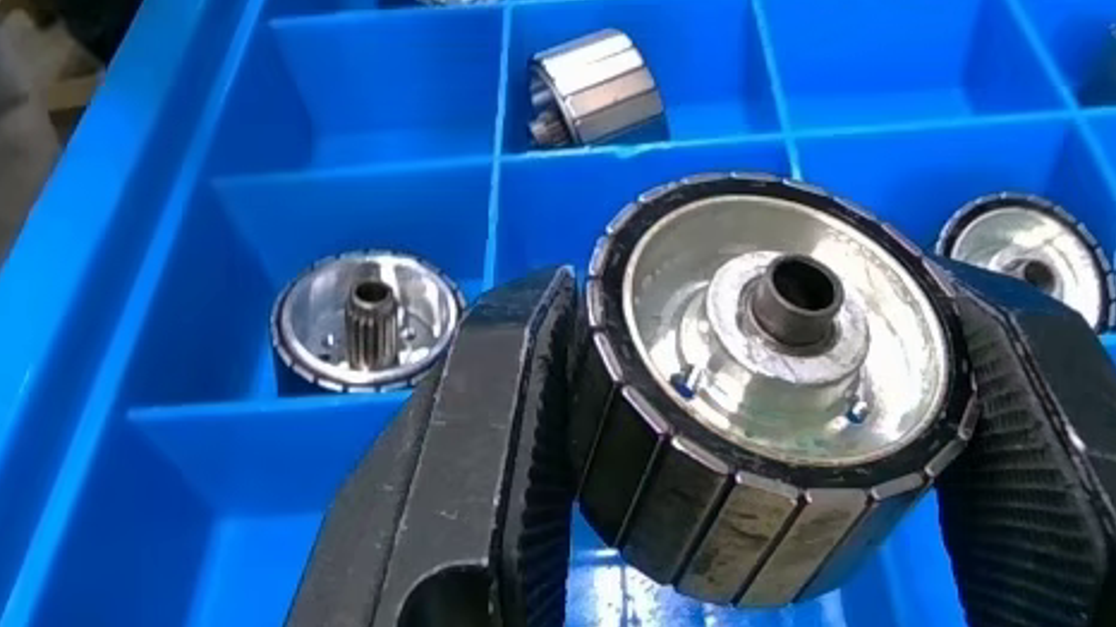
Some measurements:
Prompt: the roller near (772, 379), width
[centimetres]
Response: 3.3

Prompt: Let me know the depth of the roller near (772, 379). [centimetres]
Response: 7.6

